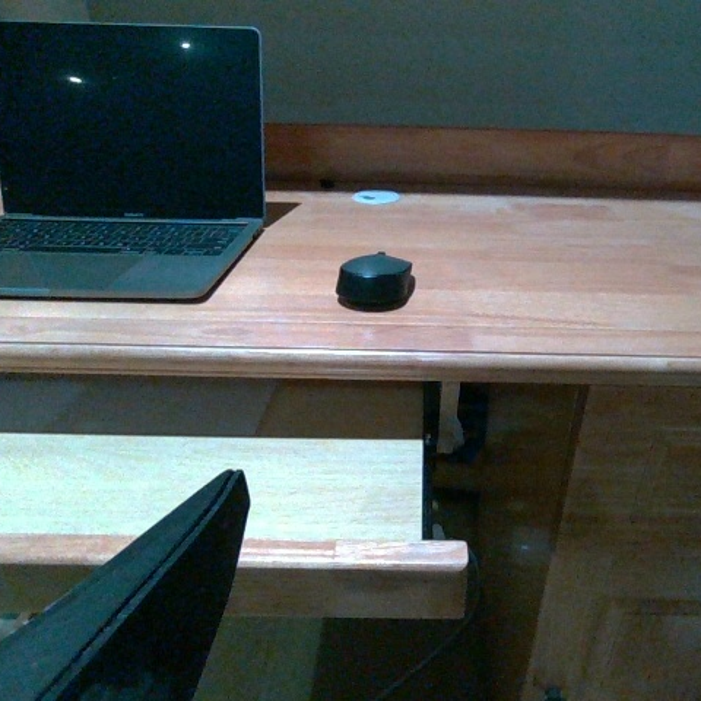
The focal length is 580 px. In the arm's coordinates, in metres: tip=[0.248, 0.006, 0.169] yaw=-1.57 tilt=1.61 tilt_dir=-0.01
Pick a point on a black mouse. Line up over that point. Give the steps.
Black mouse: pixel (374, 284)
Where the gripper would land: below the picture
Error right in the picture ~ -0.048 m
Error up in the picture ~ 0.360 m
Picture right, in the arm's axes = (cos(yaw), sin(yaw)) = (cos(-1.57), sin(-1.57)) = (0.001, -1.000)
Picture up, in the arm's axes = (-sin(yaw), cos(yaw)) = (1.000, 0.001)
Move = error right * picture right + error up * picture up = -0.048 * (0.001, -1.000) + 0.360 * (1.000, 0.001) = (0.360, 0.048) m
Goal = tip + move = (0.248, 0.006) + (0.360, 0.048) = (0.608, 0.054) m
Distance to move = sqrt(0.360**2 + 0.048**2) = 0.363 m
Lined up before the move (within 0.02 m)? 0.363 >= 0.02, so no
